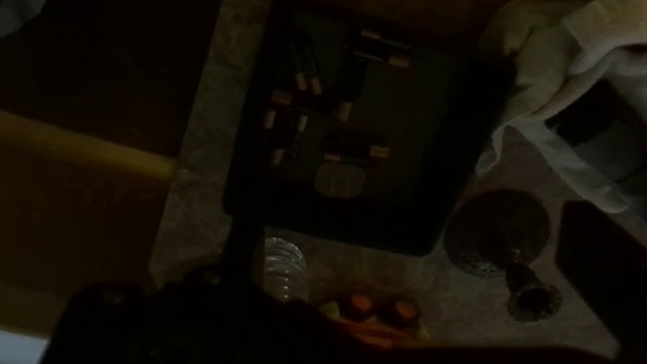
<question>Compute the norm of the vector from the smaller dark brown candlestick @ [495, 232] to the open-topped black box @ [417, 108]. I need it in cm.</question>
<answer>About 13.7 centimetres</answer>
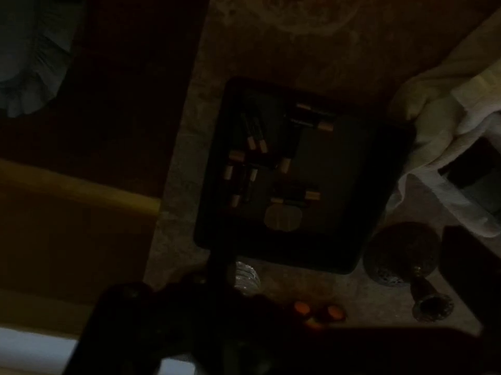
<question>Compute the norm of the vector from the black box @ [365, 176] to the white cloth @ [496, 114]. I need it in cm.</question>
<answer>About 12.9 centimetres</answer>
